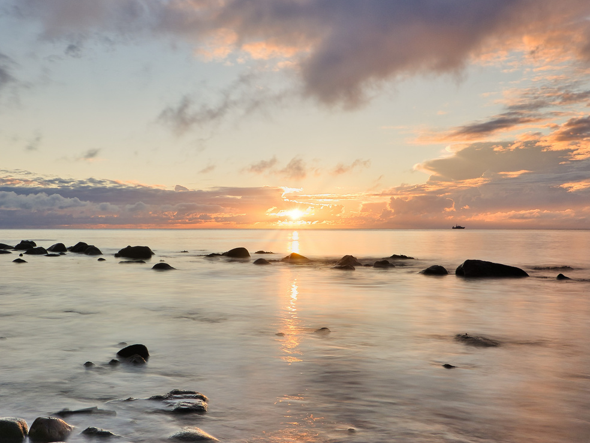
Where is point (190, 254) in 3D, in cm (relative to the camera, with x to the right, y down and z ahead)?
(-1085, 345, 5154)

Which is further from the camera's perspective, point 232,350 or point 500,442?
point 232,350

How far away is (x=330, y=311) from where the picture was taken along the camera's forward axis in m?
16.7

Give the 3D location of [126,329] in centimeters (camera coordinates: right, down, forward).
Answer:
(-422, 272, 1225)

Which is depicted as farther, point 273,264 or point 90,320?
point 273,264

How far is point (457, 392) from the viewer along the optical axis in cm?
802

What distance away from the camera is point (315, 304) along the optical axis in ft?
60.6

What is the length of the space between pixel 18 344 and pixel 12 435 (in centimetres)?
587

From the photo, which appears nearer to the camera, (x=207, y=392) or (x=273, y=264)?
(x=207, y=392)

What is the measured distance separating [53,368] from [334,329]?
7242 mm

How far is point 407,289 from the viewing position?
2376 cm

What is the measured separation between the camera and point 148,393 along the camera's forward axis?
711 centimetres

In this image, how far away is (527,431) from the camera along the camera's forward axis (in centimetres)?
646

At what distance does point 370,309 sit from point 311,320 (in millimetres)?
3368

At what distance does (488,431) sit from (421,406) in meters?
1.06

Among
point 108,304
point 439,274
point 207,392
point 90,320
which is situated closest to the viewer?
point 207,392

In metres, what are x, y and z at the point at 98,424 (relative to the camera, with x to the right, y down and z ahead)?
(-2.32, 2.39, 5.70)

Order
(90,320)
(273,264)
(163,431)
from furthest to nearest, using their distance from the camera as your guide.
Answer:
(273,264)
(90,320)
(163,431)

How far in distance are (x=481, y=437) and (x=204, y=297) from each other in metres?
14.9

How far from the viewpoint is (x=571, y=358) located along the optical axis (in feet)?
37.0

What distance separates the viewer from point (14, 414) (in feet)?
19.6

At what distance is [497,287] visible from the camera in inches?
980

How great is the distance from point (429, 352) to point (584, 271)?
2718cm
